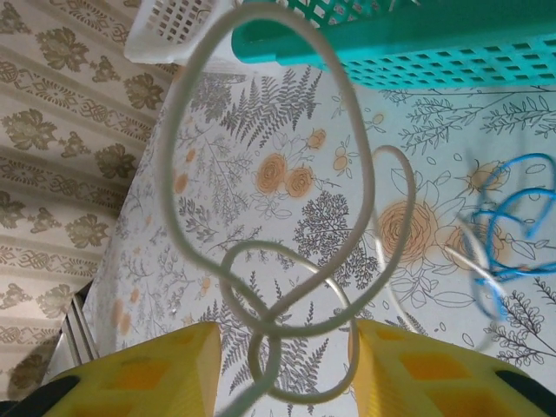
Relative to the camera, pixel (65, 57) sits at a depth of 548 millimeters.
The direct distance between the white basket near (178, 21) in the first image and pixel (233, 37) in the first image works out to 305 millimeters.
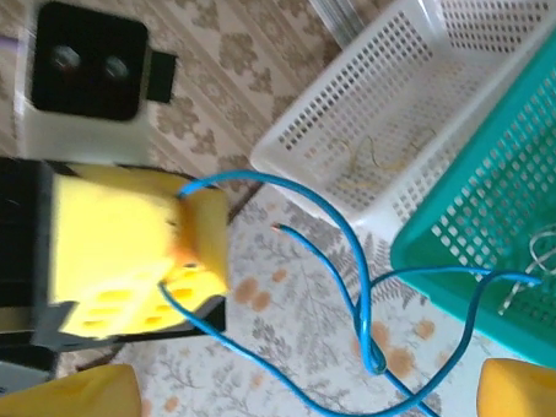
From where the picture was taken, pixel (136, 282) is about 126 millimeters away.
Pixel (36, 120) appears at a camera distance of 182 millimeters.
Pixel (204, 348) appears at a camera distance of 616 millimeters.
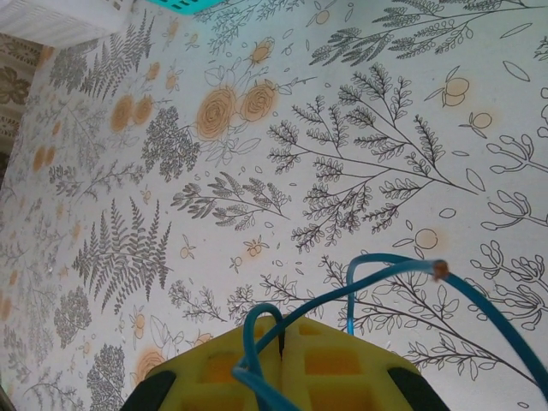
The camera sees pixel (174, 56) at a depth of 300 millimeters.
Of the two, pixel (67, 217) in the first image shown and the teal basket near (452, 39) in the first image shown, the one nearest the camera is the teal basket near (452, 39) in the first image shown.
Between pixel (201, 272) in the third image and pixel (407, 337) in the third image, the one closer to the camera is pixel (407, 337) in the third image.
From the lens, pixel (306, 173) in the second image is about 651 millimeters away.
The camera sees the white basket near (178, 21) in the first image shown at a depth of 458 millimeters.
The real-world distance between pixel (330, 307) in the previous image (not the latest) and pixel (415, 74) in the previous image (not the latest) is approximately 362 millimeters.
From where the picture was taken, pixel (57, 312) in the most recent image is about 333 millimeters away.
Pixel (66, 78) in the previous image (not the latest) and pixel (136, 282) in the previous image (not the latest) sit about 98 millimeters from each other.
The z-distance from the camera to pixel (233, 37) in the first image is 214 millimeters.
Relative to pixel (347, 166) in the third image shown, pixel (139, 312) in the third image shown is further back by 79 millimeters.
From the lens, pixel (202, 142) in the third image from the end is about 438 millimeters away.
